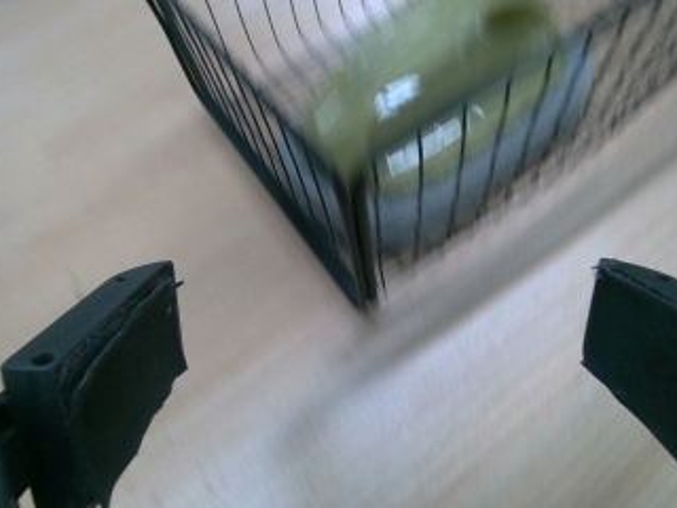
**Find how much deeper the surface at (x=250, y=261) is than the surface at (x=172, y=434) in this image. Report lengths in centimetres.**
3.2

**Relative to the camera, is the surface at (x=396, y=490) nearer than the surface at (x=599, y=138)? True or false?**
true

**Depth estimate for the surface at (x=462, y=68), please. Report lengths in centimetres.**
17.6

**Is the surface at (x=132, y=104) or is the surface at (x=199, y=255) the farther one from the camera?**
surface at (x=132, y=104)

**Please estimate how far the surface at (x=199, y=255) lies from the surface at (x=462, y=68). Report lengths in centimetres.**
13.0

